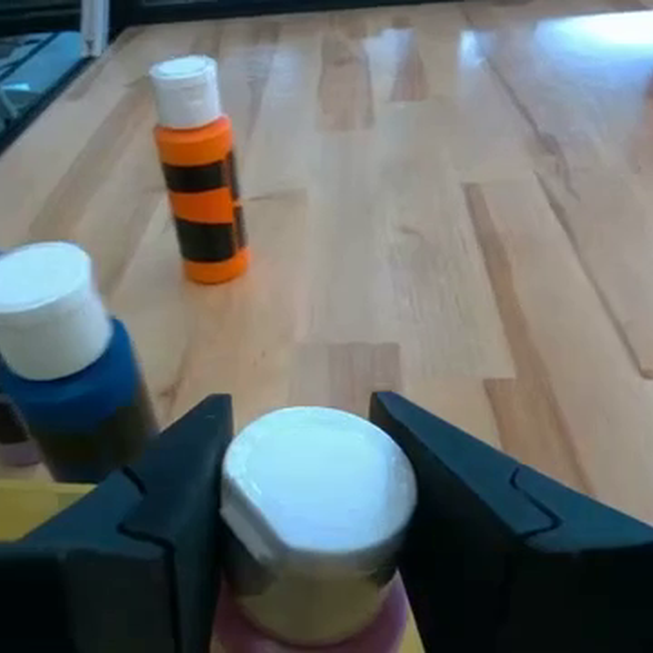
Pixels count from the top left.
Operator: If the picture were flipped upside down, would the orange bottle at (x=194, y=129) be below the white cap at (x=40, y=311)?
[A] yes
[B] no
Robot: A
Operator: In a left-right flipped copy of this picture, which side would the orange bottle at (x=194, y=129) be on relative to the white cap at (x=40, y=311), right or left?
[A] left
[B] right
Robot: A
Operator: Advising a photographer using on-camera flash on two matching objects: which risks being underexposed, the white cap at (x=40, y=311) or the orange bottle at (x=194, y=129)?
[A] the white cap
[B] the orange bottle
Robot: B
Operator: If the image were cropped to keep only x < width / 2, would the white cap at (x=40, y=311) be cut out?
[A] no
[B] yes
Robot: A
